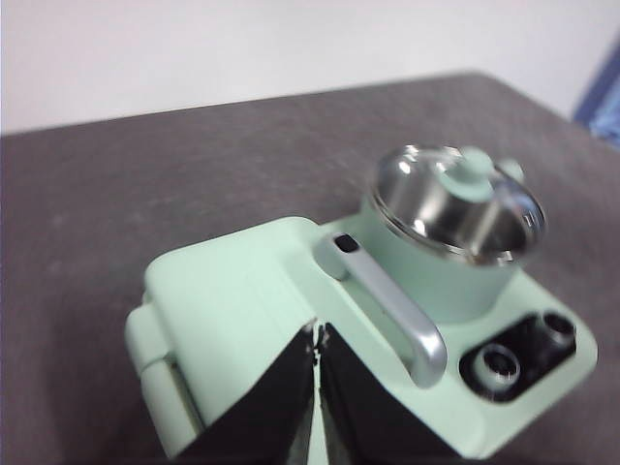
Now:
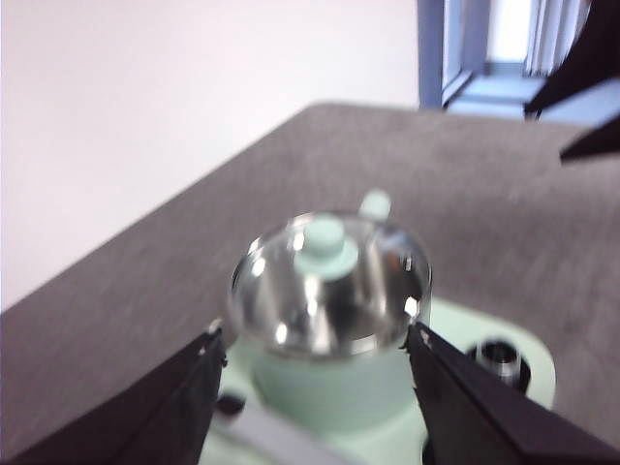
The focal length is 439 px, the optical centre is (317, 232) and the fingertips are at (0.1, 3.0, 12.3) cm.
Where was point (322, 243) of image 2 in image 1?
[469, 169]
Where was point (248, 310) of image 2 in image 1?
[382, 191]
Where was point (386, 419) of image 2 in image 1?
[447, 320]
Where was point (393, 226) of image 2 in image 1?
[526, 188]
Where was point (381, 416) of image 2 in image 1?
[445, 315]
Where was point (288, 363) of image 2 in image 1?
[400, 233]
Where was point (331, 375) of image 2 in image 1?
[428, 258]
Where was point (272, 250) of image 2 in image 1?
[421, 160]
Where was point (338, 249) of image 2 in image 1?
[479, 180]
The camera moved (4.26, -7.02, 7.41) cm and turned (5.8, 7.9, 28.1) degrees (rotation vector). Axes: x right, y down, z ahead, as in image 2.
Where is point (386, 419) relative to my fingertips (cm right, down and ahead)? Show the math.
Match in image 1: (447, 320)
Lens distortion: small
With the camera's turn undone = (447, 320) rotated by (-5.8, -7.9, -28.1) degrees = (423, 305)
Parallax in y = 305 - 419 = -114 px
Pixels from centre = 305 - 232 = 73 px
Depth = (focal length * move down - pixels from centre * move ahead) / parallax = (439 * (-7.02) - 73 * 7.41) / (-114) = (-3081.78 - 540.93) / (-114) = -3622.71 / (-114) = 31.8 cm
Right of the camera = (x - centre x) * depth / focal length = (386 - 317) * 31.8 / 439 = 5.0 cm
Down from the camera = (y - centre y) * depth / focal length = (419 - 232) * 31.8 / 439 = 13.5 cm
From the fingertips = (right, down, depth) - fingertips = (5.0, 13.5, 31.8) - (0.1, 3.0, 12.3) = (4.9, 10.5, 19.5) cm
If I closed now, would that point be between the fingertips? no
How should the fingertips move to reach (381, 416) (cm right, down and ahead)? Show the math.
Match in image 1: (445, 315)
Lens distortion: small
With the camera's turn undone = (445, 315) rotated by (-5.8, -7.9, -28.1) degrees = (419, 301)
Parallax in y = 301 - 416 = -115 px
Pixels from centre = 301 - 232 = 69 px
Depth = (focal length * move down - pixels from centre * move ahead) / parallax = (439 * (-7.02) - 69 * 7.41) / (-115) = (-3081.78 - 511.29) / (-115) = -3593.07 / (-115) = 31.2 cm
Right of the camera = (x - centre x) * depth / focal length = (381 - 317) * 31.2 / 439 = 4.5 cm
Down from the camera = (y - centre y) * depth / focal length = (416 - 232) * 31.2 / 439 = 13.1 cm
From the fingertips = (right, down, depth) - fingertips = (4.5, 13.1, 31.2) - (0.1, 3.0, 12.3) = (4.4, 10.1, 18.9) cm
If I closed now, would that point be between the fingertips? no
